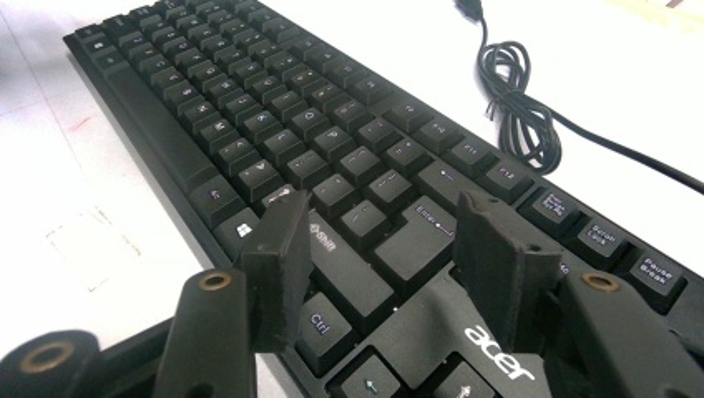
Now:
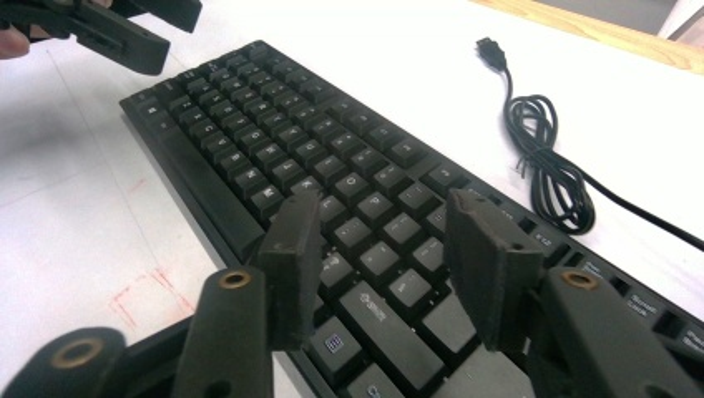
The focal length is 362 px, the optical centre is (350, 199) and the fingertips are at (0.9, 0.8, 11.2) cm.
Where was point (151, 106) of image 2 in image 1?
[98, 42]
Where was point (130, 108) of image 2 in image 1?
[75, 44]
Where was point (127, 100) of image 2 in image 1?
[71, 35]
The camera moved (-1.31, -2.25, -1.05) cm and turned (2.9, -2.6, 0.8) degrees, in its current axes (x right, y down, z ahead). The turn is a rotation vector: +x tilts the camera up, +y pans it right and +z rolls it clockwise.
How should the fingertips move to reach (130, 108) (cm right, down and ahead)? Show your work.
In image 1: (75, 44)
Lens distortion: small
Without the rotation = (75, 44) rotated by (-2.9, 2.6, -0.8) degrees = (103, 73)
Shift in y = 73 − 108 = -35 px
Pixels from centre = 73 − 199 = -126 px
Depth = (focal length × move down − pixels from centre × move ahead) ÷ shift = (362 × (-2.25) − (-126) × (-1.05)) ÷ (-35) = (-814.5 − 132.3) ÷ (-35) = -946.8 ÷ (-35) = 27.1 cm
Right of the camera ≈ -16.7 cm
Down from the camera ≈ -6.9 cm
From the fingertips = (right, down, depth) − fingertips = (-16.7, -6.9, 27.1) − (0.9, 0.8, 11.2) = (-17.6, -7.7, 15.9) cm
Between the fingers? no
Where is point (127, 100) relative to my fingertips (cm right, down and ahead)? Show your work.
In image 1: (71, 35)
Lens distortion: small
Without the rotation = (71, 35) rotated by (-2.9, 2.6, -0.8) degrees = (100, 65)
Shift in y = 65 − 100 = -35 px
Pixels from centre = 65 − 199 = -134 px
Depth = (focal length × move down − pixels from centre × move ahead) ÷ shift = (362 × (-2.25) − (-134) × (-1.05)) ÷ (-35) = (-814.5 − 140.7) ÷ (-35) = -955.2 ÷ (-35) = 27.3 cm
Right of the camera ≈ -17.0 cm
Down from the camera ≈ -7.6 cm
From the fingertips = (right, down, depth) − fingertips = (-17.0, -7.6, 27.3) − (0.9, 0.8, 11.2) = (-17.9, -8.4, 16.1) cm
Between the fingers? no
